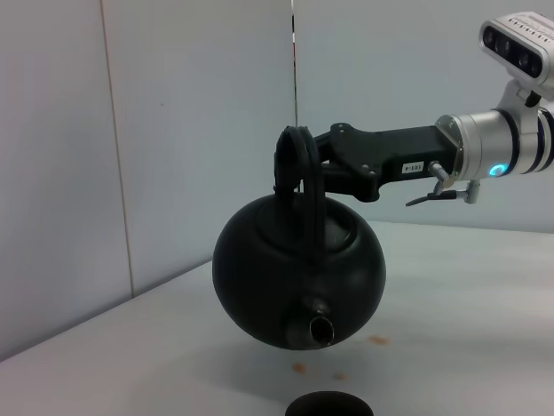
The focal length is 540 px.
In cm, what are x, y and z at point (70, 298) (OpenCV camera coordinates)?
(-20.8, 9.1, 54.6)

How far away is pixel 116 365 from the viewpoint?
0.454 m

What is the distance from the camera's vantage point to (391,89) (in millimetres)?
846

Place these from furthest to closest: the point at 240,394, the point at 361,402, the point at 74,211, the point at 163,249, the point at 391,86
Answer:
the point at 391,86
the point at 163,249
the point at 74,211
the point at 240,394
the point at 361,402

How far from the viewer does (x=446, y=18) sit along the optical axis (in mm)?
787

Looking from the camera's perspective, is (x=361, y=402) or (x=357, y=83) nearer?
(x=361, y=402)

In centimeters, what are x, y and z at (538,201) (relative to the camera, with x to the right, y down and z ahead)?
(37.7, -1.0, 79.2)

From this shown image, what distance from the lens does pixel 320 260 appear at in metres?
0.341

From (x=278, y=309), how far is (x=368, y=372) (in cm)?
12.3

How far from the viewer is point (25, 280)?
19.71 inches

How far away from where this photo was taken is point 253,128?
813 mm

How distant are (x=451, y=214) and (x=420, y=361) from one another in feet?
1.519

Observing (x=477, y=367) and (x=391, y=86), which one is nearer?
(x=477, y=367)

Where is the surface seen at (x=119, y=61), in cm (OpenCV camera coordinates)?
(-16.7, -15.5, 57.7)

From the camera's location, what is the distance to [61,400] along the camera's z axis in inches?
15.97

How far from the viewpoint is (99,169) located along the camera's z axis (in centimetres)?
56.5

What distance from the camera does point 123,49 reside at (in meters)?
0.580

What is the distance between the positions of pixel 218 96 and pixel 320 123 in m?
0.236

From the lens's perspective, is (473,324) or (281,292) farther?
(473,324)

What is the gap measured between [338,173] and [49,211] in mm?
291

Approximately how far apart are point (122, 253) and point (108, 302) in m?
0.055

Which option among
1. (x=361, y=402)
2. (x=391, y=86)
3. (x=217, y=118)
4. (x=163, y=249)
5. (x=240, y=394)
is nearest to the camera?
(x=361, y=402)
